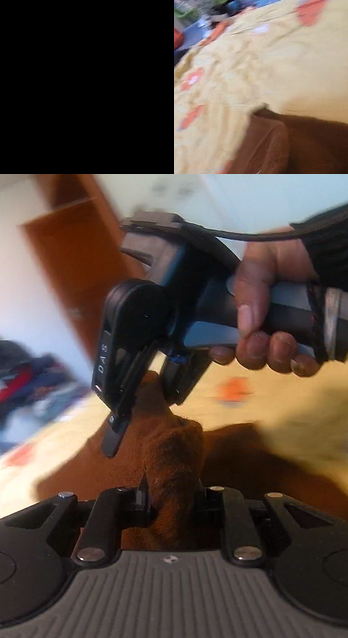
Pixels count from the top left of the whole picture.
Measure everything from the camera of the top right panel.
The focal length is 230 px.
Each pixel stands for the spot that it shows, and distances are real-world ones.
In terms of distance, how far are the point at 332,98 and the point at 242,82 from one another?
220 mm

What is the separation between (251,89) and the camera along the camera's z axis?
42.8 centimetres

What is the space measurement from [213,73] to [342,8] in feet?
1.191

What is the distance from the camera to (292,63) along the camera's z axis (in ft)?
1.342

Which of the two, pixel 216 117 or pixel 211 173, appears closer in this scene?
pixel 211 173

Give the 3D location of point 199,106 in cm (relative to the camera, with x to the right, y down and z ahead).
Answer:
(-14.3, 4.2, 51.6)

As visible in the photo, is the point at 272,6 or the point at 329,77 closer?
the point at 329,77

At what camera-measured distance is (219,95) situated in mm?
491

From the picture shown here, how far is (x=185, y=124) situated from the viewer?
0.500 meters

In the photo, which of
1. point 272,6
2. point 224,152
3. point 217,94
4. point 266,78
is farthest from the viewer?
point 272,6

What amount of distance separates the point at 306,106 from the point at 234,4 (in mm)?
939

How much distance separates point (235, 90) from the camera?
0.459 metres

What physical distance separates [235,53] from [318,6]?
0.244 metres

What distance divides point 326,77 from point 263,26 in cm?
34.7

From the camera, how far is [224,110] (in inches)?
17.12

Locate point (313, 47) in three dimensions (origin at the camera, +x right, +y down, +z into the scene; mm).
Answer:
(95, -74, 404)

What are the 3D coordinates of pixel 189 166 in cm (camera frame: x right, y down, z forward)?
(-13.2, 14.1, 38.1)

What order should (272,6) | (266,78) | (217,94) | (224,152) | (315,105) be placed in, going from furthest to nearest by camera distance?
(272,6), (217,94), (266,78), (224,152), (315,105)

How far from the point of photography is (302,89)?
0.340 m

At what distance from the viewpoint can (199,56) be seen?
0.770 metres

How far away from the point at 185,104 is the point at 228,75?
147 millimetres

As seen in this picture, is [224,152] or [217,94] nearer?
[224,152]

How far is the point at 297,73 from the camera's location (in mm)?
379
